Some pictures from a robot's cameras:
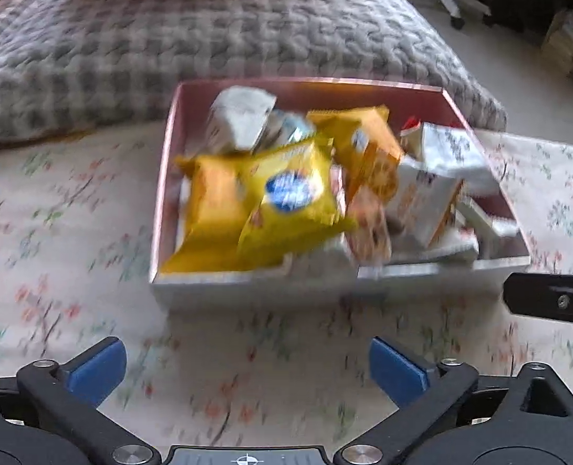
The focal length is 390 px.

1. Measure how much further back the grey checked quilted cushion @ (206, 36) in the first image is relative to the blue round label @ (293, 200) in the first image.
130 mm.
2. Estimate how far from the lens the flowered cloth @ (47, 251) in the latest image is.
252 mm.
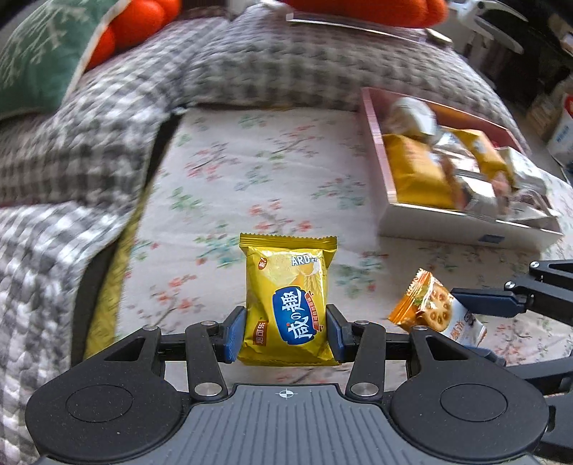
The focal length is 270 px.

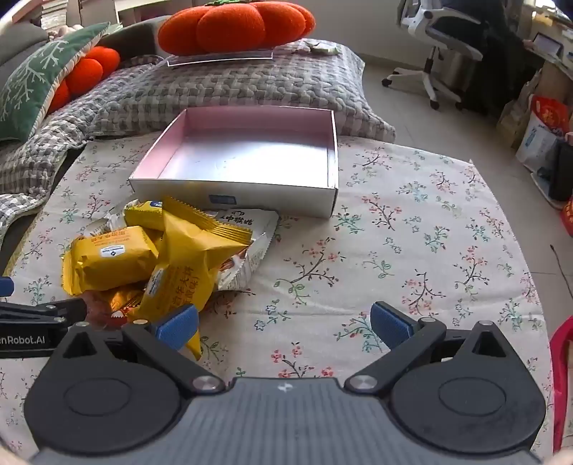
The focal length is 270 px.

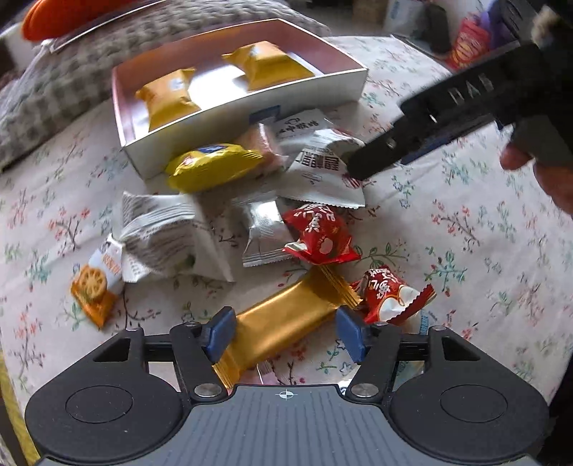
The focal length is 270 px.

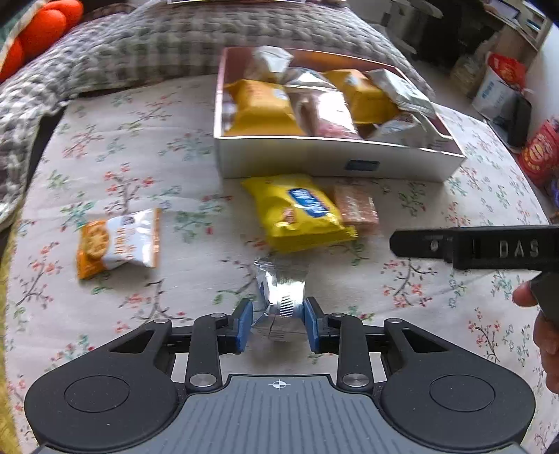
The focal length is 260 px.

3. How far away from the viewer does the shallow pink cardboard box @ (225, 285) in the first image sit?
211 mm.
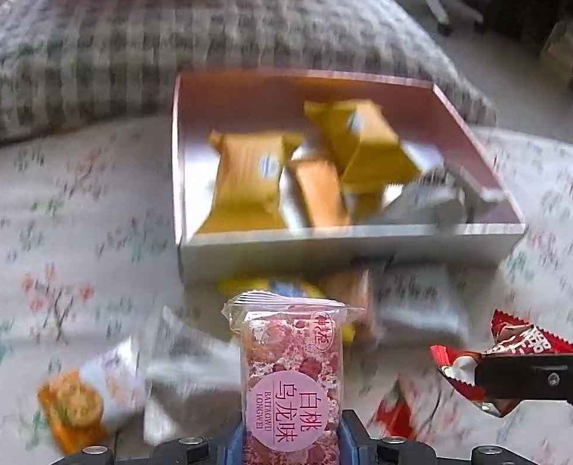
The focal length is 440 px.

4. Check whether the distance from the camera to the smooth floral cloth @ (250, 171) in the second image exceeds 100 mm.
Yep.
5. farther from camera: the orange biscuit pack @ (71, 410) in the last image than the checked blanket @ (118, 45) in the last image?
Nope.
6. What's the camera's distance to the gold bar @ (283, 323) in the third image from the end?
157 mm.
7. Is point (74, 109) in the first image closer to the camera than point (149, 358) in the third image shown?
Nope.
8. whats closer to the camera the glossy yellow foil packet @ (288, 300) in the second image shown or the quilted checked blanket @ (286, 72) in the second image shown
The glossy yellow foil packet.
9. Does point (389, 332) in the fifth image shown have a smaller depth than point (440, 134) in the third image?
Yep.
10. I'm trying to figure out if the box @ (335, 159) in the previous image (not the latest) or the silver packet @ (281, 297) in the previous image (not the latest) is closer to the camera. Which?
The silver packet.
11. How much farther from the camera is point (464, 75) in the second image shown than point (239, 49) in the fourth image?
55 mm.
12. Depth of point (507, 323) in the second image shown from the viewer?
190 mm.
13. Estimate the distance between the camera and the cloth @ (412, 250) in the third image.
281 mm.
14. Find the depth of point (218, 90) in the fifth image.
207 mm.
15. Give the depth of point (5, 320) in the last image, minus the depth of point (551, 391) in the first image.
167 mm.
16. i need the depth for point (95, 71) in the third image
463 mm.
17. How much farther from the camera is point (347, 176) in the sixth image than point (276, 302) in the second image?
188 mm.
